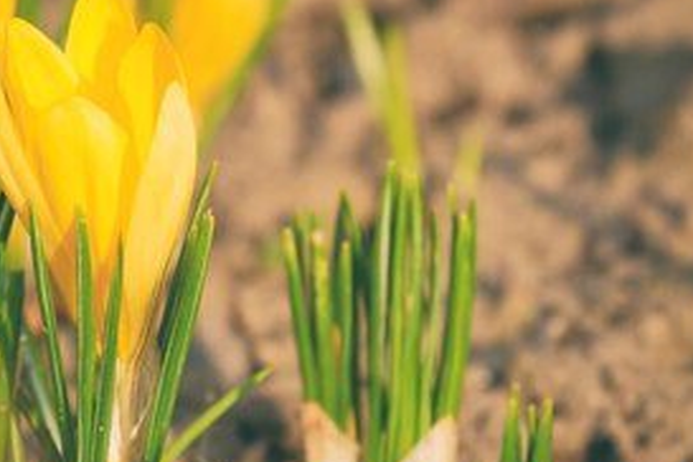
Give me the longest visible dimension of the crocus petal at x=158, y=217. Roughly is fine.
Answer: 3 cm
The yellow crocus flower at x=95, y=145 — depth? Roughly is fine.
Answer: 26 cm
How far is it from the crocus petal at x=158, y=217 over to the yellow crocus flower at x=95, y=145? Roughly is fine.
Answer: 1 cm
